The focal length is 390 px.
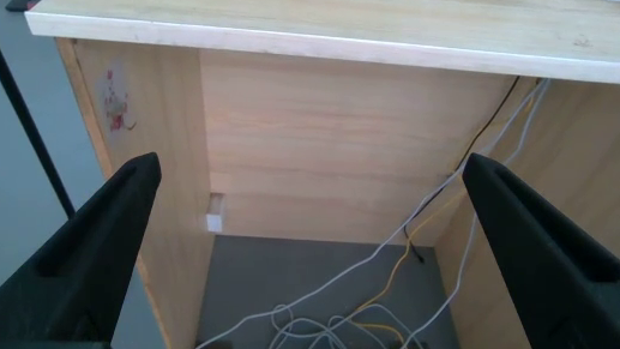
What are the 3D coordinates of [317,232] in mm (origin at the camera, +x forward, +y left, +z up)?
(1319, -27, -189)

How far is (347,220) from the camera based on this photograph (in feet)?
4.179

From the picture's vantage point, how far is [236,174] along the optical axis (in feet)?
3.666

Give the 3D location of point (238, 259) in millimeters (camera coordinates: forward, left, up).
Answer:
(1263, 224, -270)

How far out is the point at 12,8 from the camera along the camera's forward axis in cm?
203.4

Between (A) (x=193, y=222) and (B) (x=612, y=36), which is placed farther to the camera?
(A) (x=193, y=222)

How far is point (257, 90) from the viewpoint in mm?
924

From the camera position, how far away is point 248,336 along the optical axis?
1117 millimetres

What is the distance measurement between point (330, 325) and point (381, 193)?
0.412 m

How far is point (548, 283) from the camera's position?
94 mm

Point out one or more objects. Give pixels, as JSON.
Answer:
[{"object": "cables", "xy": [359, 318]}]

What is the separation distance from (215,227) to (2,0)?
1989mm

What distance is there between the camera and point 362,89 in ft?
3.054

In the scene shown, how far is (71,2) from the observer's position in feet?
0.957

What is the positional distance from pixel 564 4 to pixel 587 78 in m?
0.146

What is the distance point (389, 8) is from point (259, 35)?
0.406ft

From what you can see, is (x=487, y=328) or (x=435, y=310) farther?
(x=435, y=310)

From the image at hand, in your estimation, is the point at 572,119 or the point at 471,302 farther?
the point at 471,302
